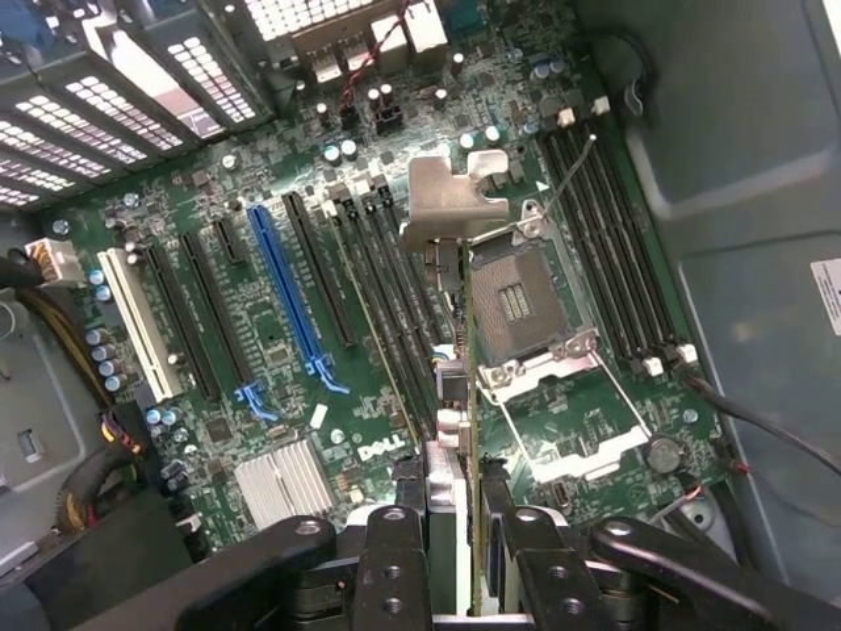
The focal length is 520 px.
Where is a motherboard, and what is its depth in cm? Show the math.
Pixel: (260, 308)
Edge pixels: (148, 424), (653, 229)
Span in pixels = √((653 − 148)² + (424 − 229)²) = 541 px
Physical span ≈ 30.4 cm
Distance from the camera = focal length × physical span ÷ span in pixels = 520 × 30.4 ÷ 541 = 29.2 cm
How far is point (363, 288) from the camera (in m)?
0.284
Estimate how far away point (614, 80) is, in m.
0.282
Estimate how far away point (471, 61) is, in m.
0.288
